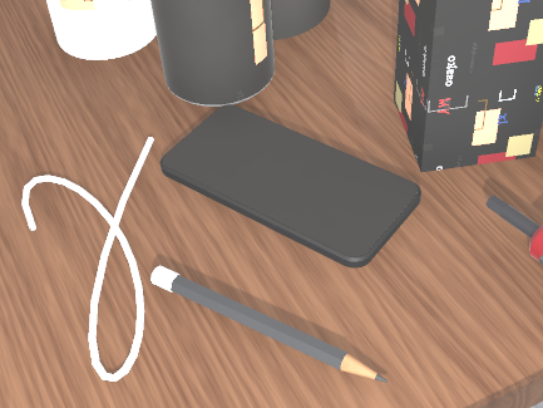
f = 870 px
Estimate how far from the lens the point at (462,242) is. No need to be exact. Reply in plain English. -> Along the camera's viewing axis, the point at (462,242) is 471 millimeters out.
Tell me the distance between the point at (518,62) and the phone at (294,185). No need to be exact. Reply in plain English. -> A string stretched from the point at (518,62) to the phone at (294,185) would measure 137 millimeters.
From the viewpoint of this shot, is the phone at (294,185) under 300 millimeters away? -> no
